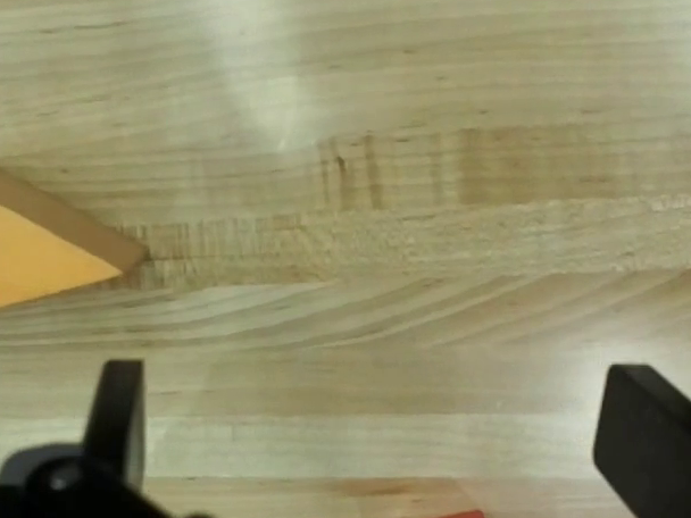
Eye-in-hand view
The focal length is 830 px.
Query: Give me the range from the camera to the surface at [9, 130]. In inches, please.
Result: 11.8 inches
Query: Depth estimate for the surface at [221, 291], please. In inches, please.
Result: 12.3 inches
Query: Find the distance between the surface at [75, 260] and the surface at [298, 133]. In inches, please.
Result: 3.6 inches
